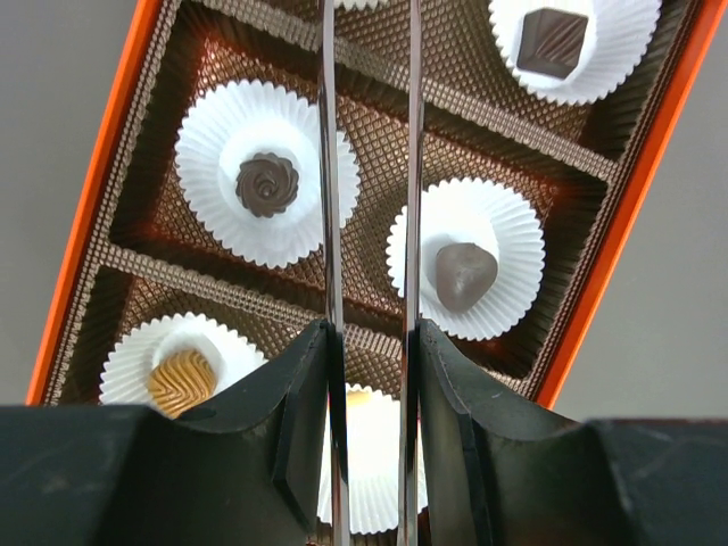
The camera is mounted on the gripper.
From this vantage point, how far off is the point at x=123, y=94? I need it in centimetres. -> About 15.6 centimetres.
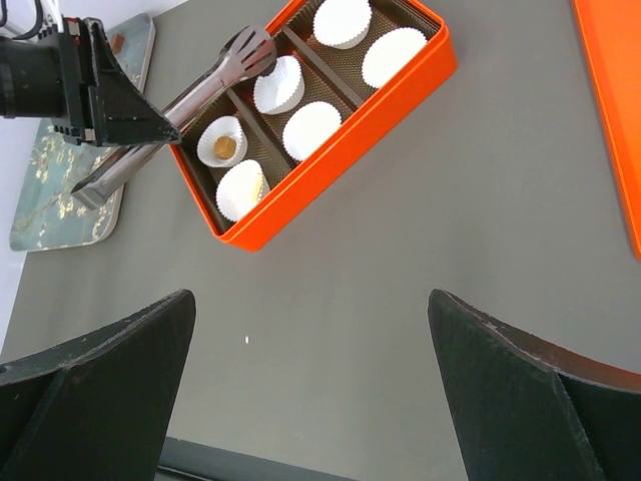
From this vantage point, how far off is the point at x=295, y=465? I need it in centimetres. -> About 38.7 centimetres.
